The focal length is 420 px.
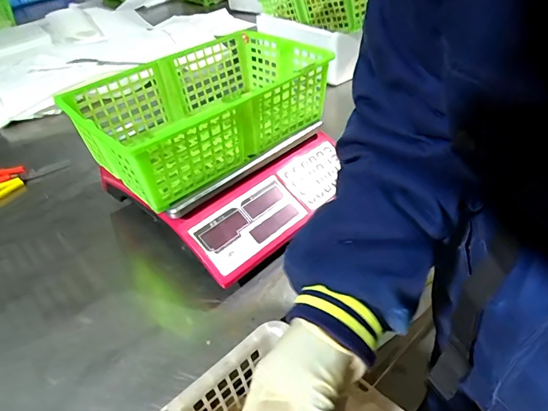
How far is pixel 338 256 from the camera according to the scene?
0.315 meters

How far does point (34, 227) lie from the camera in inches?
26.33

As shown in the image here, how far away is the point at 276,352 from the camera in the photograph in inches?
12.59

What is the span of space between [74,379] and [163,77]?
0.432 meters

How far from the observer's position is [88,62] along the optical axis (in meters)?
0.985

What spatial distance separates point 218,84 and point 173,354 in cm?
44.3

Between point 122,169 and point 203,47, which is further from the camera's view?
point 203,47

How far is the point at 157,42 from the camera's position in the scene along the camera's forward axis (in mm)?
1241

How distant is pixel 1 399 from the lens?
45.1 centimetres

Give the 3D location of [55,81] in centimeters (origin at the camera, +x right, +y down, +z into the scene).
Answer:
(-50.6, -28.8, 96.0)

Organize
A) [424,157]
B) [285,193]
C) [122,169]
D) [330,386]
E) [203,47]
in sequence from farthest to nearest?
[203,47] → [285,193] → [122,169] → [424,157] → [330,386]

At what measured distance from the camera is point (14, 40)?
47.01 inches

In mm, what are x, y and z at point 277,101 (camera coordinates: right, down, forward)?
(5, -141, 562)

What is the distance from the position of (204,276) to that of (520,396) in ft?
1.249

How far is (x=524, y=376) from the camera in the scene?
0.316 metres

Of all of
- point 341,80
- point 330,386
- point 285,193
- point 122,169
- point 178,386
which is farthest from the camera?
point 341,80

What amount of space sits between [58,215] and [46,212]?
23 millimetres

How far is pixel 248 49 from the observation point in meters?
0.716

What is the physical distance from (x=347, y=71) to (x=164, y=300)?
26.41 inches

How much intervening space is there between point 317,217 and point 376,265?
0.242 feet

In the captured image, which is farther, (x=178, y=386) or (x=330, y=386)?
(x=178, y=386)

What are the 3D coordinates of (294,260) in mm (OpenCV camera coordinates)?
(16, 45, 337)

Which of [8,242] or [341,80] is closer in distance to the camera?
[8,242]
